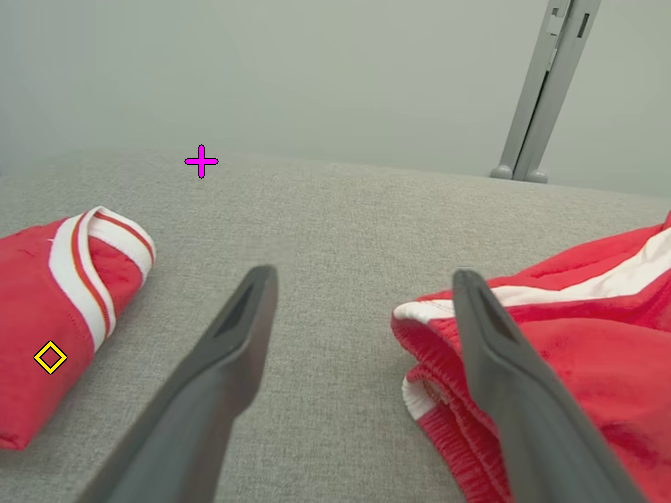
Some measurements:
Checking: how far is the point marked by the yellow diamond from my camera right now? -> 180 mm
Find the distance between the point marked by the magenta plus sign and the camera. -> 424 mm
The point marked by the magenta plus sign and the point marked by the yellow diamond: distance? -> 277 mm
